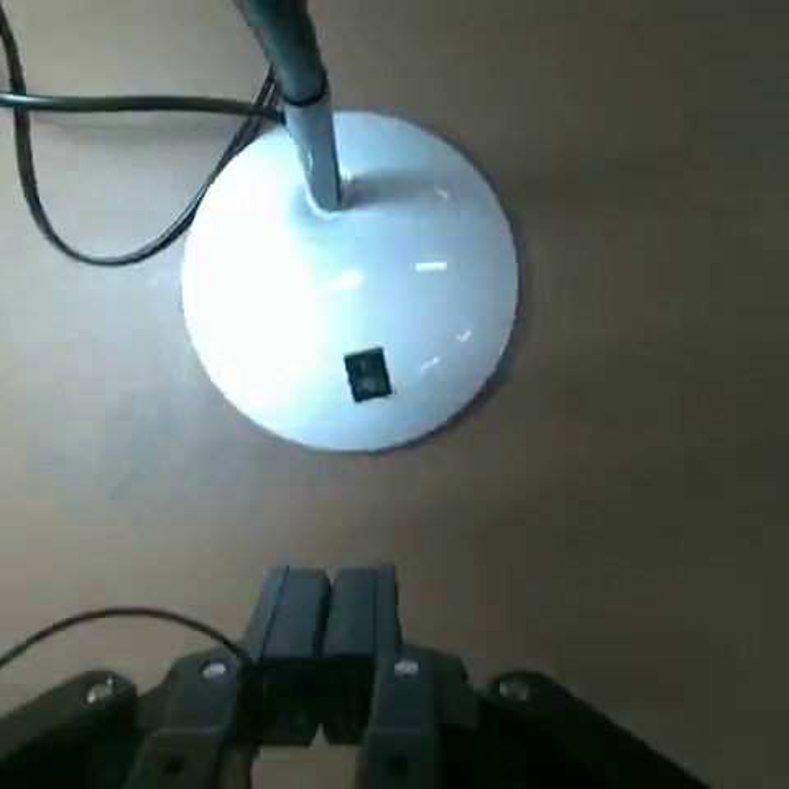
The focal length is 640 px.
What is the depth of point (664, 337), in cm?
27.3
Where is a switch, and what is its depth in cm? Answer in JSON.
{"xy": [365, 375], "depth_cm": 24.8}
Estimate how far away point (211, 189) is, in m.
0.259
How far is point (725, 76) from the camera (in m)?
0.263
